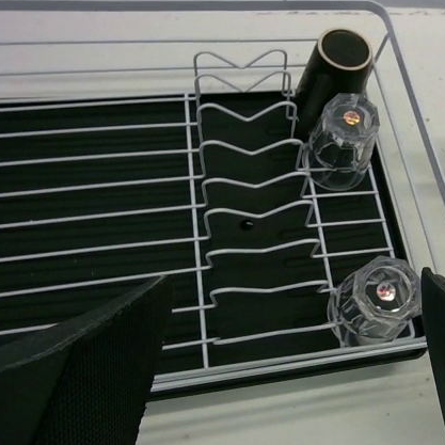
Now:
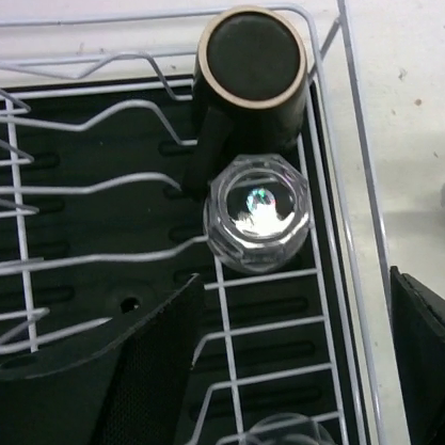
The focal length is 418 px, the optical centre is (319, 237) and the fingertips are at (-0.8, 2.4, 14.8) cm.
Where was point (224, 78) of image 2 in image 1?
[330, 56]
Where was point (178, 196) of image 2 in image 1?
[278, 158]
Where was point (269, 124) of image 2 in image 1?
[351, 86]
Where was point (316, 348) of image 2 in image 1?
[377, 237]
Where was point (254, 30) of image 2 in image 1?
[344, 37]
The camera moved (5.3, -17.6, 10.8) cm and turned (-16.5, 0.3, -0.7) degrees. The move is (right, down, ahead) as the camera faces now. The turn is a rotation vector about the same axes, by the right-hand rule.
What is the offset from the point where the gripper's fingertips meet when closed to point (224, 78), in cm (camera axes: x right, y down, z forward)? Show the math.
In image 1: (330, 56)
Lens distortion: small
Corrected for the turn = (330, 56) rotated by (16.5, -0.3, 0.7) degrees = (333, -112)
Disparity in y = -112 - 78 = -190 px
Pixels from centre = -112 - 237 = -349 px
Depth = (focal length * move down - pixels from centre * move ahead) / disparity = (418 * (-17.6) - (-349) * 10.8) / (-190) = (-7356.8 - (-3769.2)) / (-190) = -3587.6 / (-190) = 18.9 cm
Right of the camera = (x - centre x) * depth / focal length = (224 - 319) * 18.9 / 418 = -4.3 cm
Down from the camera = (y - centre y) * depth / focal length = (78 - 237) * 18.9 / 418 = -7.2 cm
From the fingertips = (right, down, depth) - fingertips = (-4.3, -7.2, 18.9) - (-0.8, 2.4, 14.8) = (-3.5, -9.6, 4.1) cm
Between the fingers? no
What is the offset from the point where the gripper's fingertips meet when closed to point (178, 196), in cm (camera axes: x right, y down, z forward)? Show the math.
In image 1: (278, 158)
Lens distortion: small
Corrected for the turn = (278, 158) rotated by (16.5, -0.3, 0.7) degrees = (273, 21)
Disparity in y = 21 - 196 = -175 px
Pixels from centre = 21 - 237 = -216 px
Depth = (focal length * move down - pixels from centre * move ahead) / disparity = (418 * (-17.6) - (-216) * 10.8) / (-175) = (-7356.8 - (-2332.8)) / (-175) = -5024 / (-175) = 28.7 cm
Right of the camera = (x - centre x) * depth / focal length = (178 - 319) * 28.7 / 418 = -9.7 cm
Down from the camera = (y - centre y) * depth / focal length = (196 - 237) * 28.7 / 418 = -2.8 cm
From the fingertips = (right, down, depth) - fingertips = (-9.7, -2.8, 28.7) - (-0.8, 2.4, 14.8) = (-8.9, -5.2, 13.9) cm
Between the fingers? no
